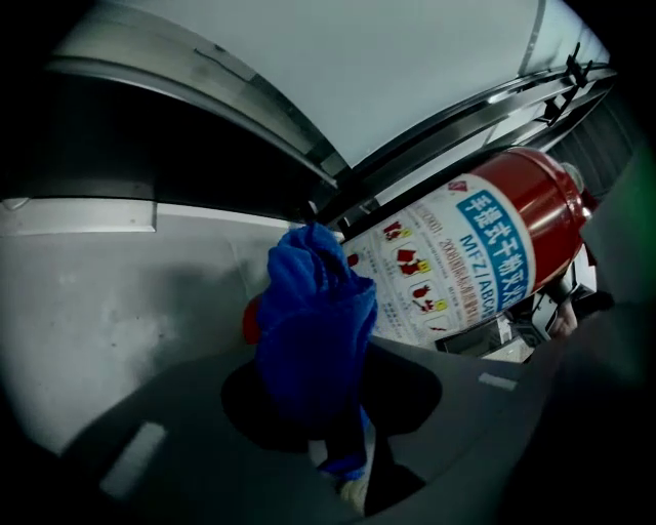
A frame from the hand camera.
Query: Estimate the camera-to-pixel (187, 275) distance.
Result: 0.170 m
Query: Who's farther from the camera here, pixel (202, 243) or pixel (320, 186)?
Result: pixel (320, 186)
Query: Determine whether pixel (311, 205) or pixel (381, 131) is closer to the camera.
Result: pixel (381, 131)
